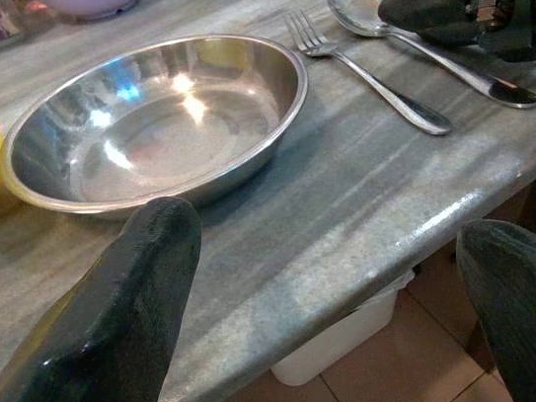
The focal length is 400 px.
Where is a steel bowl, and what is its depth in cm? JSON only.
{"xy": [152, 118], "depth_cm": 24.3}
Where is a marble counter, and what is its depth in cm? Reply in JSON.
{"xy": [319, 222], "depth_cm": 17.7}
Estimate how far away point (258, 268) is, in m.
0.16
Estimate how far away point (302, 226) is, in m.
0.18
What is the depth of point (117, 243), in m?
0.07
